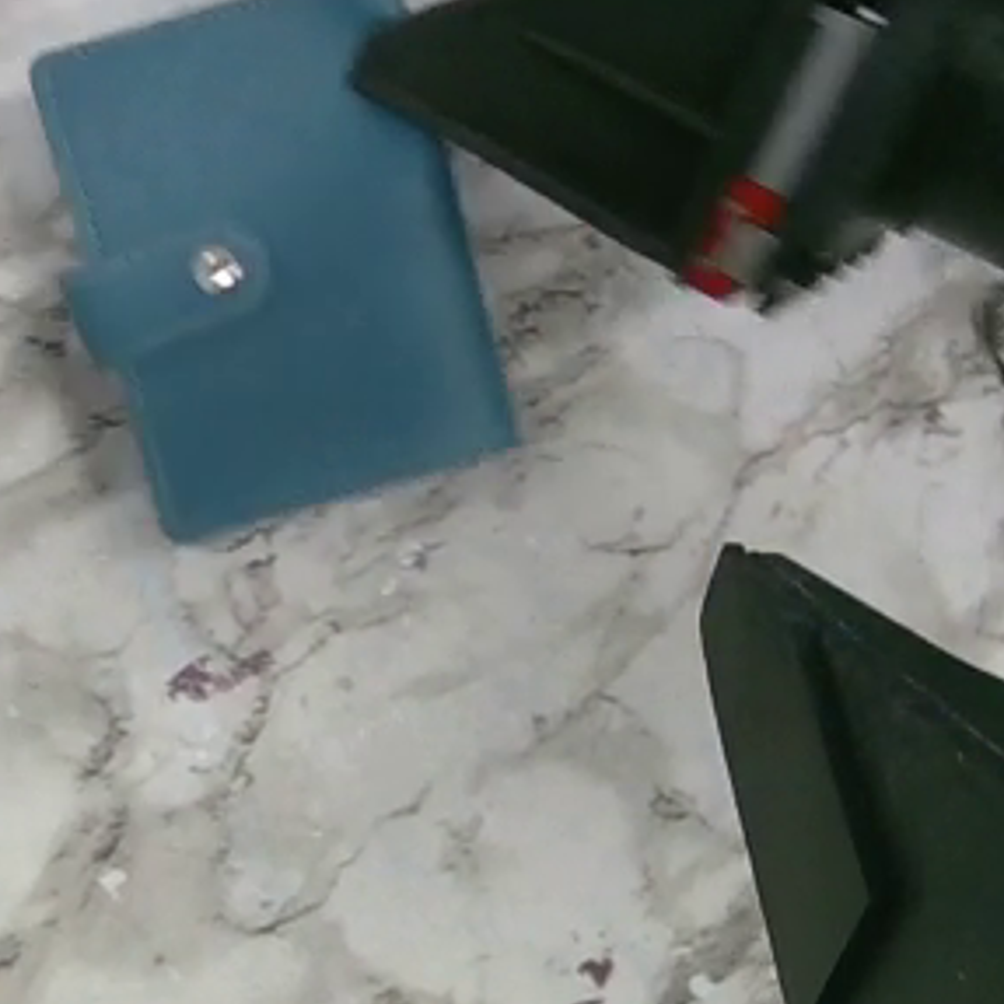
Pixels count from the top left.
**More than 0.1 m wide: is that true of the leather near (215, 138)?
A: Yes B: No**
B

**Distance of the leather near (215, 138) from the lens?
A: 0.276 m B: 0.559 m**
A

